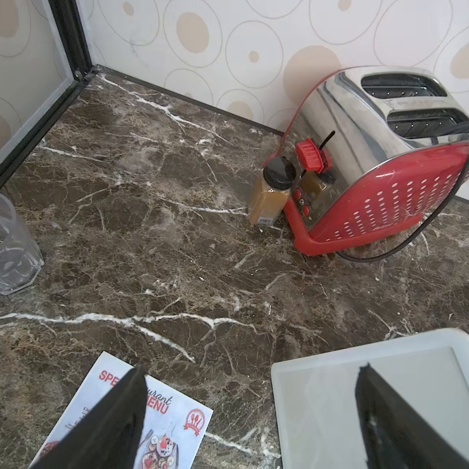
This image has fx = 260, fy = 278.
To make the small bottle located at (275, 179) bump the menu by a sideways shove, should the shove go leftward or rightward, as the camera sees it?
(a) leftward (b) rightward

(a) leftward

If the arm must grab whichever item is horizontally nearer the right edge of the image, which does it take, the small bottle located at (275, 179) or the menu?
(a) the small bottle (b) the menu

(a) the small bottle

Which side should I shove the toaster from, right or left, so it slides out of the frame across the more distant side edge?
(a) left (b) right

(b) right

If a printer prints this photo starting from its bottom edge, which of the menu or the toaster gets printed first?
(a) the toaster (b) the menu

(b) the menu

